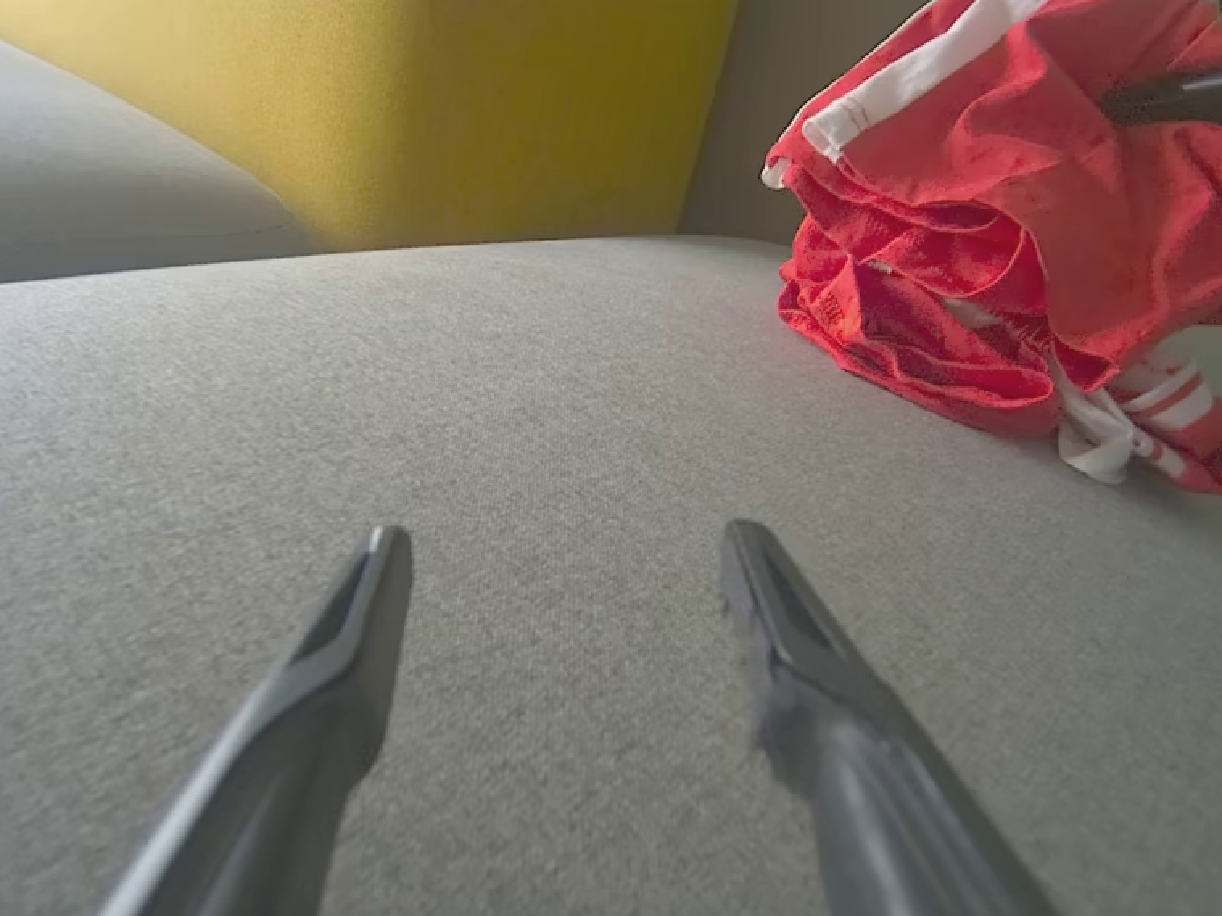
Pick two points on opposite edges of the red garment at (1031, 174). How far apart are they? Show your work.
True size ≈ 15.0 cm
Edge pixels: (906, 22), (1164, 337)
Size in the image = √((1164 − 906)² + (337 − 22)²) = 407 px
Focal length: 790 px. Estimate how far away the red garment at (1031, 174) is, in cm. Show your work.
Distance = focal length × true size / size in the image = 790 × 15.0 / 407 = 29.1 cm
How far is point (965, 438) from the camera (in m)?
0.316
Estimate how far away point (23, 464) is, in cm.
17.7
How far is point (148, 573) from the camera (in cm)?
15.3
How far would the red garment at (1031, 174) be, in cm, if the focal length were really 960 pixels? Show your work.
Distance = focal length × true size / size in the image = 960 × 15.0 / 407 = 35.4 cm
